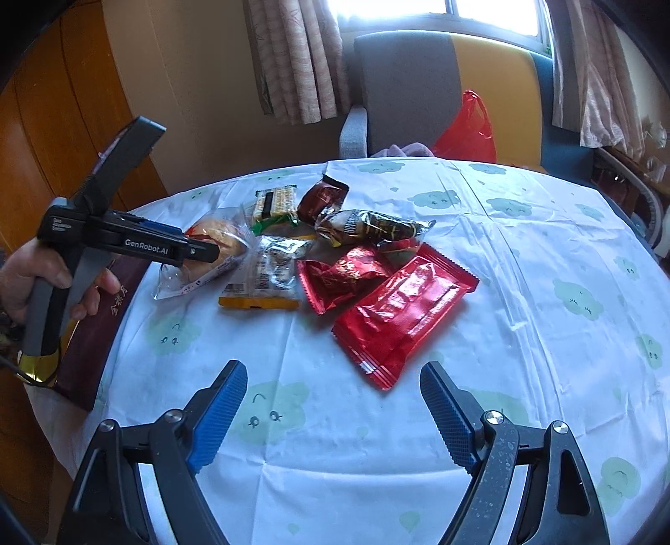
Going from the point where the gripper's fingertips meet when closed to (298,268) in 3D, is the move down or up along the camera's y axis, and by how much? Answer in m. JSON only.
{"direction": "up", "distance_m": 0.057}

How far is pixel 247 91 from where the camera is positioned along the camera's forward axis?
3.224ft

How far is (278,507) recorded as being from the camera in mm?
110

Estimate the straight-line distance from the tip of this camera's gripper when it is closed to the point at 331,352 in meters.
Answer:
0.052

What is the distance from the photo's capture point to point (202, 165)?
136.5 cm

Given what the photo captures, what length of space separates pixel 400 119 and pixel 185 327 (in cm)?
99.1

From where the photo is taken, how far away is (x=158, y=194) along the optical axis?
146.5 cm

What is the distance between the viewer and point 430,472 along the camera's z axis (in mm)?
113

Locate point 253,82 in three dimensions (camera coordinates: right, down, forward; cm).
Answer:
(-40.8, -107.7, 94.4)

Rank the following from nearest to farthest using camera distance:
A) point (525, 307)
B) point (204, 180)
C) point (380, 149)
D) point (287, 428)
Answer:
point (287, 428) < point (525, 307) < point (380, 149) < point (204, 180)

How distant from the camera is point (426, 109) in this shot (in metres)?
0.750

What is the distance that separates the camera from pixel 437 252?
211 millimetres

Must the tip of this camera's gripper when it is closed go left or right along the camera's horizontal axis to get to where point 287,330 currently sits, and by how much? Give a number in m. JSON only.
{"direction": "left", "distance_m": 0.037}

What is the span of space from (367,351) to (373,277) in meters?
0.059

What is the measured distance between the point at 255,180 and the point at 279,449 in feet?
1.364

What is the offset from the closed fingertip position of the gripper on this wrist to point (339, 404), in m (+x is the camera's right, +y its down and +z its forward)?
(0.003, 0.035, 0.024)

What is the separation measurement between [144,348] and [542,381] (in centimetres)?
34.6

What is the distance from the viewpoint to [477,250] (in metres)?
0.222

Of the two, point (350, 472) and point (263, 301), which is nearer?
point (350, 472)

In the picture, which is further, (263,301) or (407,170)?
(407,170)

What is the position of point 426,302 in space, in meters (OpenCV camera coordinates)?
(0.068, 0.007, 0.178)

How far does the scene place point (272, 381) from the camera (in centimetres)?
17.1

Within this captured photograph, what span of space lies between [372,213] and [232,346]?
170 millimetres

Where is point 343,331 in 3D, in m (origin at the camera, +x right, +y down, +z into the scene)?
(0.007, 0.028, 0.182)

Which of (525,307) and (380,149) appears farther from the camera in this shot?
(380,149)

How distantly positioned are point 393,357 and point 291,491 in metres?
0.107

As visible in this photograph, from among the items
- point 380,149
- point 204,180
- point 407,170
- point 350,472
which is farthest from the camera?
point 204,180
